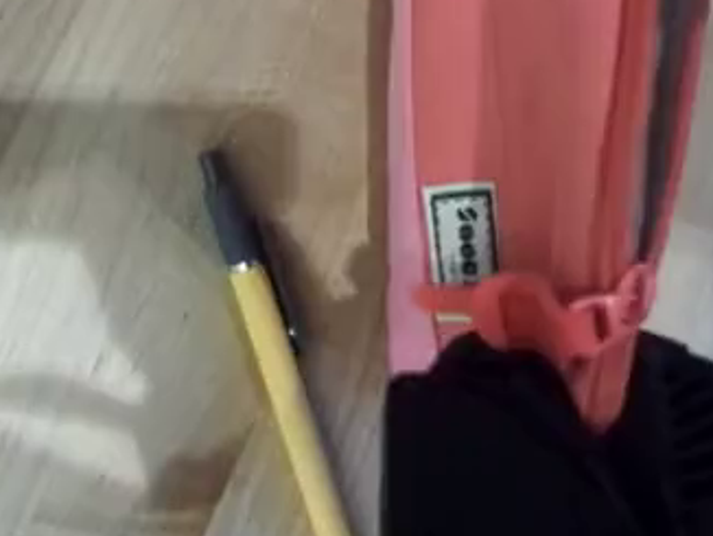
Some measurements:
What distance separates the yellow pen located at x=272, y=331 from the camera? 22.5 cm
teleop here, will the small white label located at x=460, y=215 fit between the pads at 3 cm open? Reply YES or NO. YES
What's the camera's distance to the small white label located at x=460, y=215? 19.1 cm
